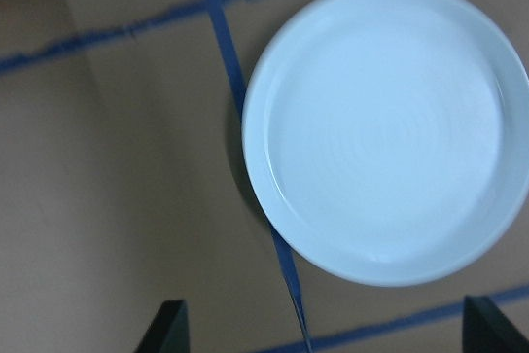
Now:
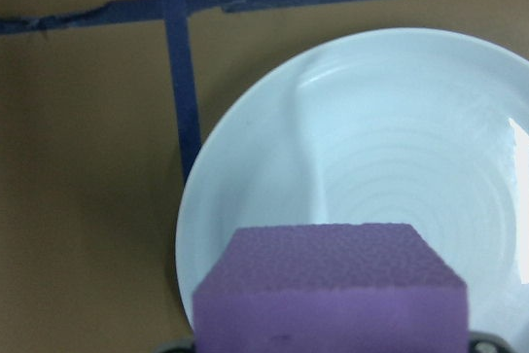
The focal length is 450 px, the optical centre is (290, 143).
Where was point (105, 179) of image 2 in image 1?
[185, 123]
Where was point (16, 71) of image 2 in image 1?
[116, 62]
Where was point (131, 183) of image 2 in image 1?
[203, 122]
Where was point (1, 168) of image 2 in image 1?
[116, 128]
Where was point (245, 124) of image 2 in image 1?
[271, 67]
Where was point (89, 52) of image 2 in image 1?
[162, 41]
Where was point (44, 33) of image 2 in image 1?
[131, 33]
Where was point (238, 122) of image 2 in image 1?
[267, 66]
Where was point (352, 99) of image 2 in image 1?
[338, 38]
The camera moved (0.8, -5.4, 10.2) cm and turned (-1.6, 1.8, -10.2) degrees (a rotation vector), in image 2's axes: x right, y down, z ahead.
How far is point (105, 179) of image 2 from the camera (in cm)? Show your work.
Match in image 1: (185, 123)
Lens distortion: small
With the camera's turn undone = (185, 123) rotated by (1.6, -1.8, 10.2) degrees = (176, 91)
Parallax in y = 91 - 179 = -88 px
Pixels from centre = 91 - 143 = -52 px
Depth = (focal length · move down - pixels from centre · move ahead) / parallax = (450 · (-5.4) - (-52) · 10.2) / (-88) = (-2430 - (-530.4)) / (-88) = -1899.6 / (-88) = 21.6 cm
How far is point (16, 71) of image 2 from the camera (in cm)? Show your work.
Match in image 1: (116, 62)
Lens distortion: small
With the camera's turn undone = (116, 62) rotated by (1.6, -1.8, 10.2) degrees = (117, 17)
Parallax in x = 117 - 16 = 101 px
Pixels from centre = 117 - 290 = -173 px
Depth = (focal length · move right - pixels from centre · move ahead) / parallax = (450 · 0.8 - (-173) · 10.2) / 101 = (360 - (-1764.6)) / 101 = 2124.6 / 101 = 21.0 cm
